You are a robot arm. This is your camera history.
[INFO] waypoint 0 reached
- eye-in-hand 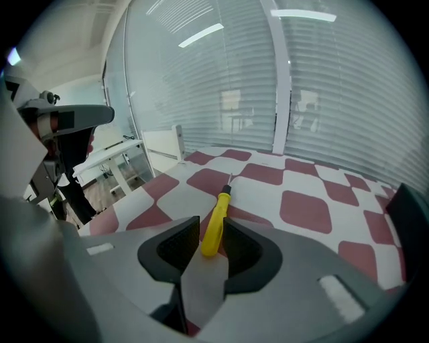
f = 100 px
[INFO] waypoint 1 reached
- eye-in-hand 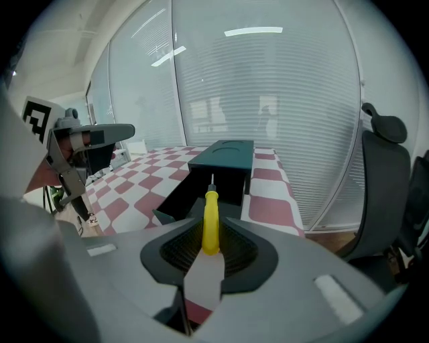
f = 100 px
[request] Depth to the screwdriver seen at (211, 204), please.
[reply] 11.7 cm.
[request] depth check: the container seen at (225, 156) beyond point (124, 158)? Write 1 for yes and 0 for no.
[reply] 0
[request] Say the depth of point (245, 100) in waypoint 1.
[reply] 43.3 cm.
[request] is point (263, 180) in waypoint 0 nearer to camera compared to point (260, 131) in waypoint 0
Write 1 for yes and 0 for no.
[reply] 1
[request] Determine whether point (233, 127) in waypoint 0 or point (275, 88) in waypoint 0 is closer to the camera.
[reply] Point (275, 88) in waypoint 0.
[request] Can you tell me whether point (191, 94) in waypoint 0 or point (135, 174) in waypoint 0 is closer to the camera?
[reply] Point (191, 94) in waypoint 0.
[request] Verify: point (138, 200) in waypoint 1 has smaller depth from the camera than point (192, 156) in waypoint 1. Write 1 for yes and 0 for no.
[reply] 1
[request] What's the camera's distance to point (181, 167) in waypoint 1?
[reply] 37.7 cm.
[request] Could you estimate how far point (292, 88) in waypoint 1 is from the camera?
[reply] 32.4 cm.
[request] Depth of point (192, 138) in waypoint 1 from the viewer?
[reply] 64.6 cm.
